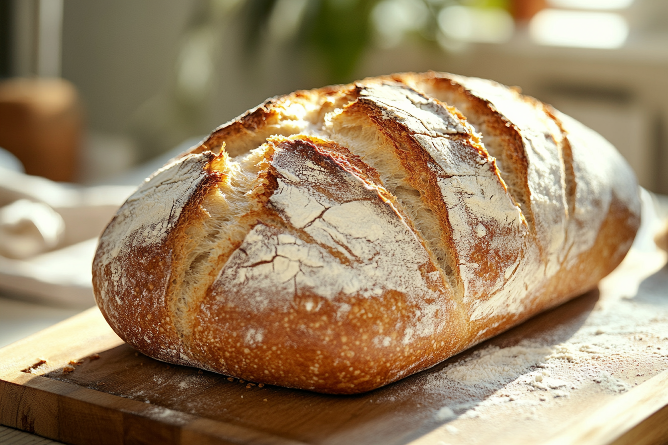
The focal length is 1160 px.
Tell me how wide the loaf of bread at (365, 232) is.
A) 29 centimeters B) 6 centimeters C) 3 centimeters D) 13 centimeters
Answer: D
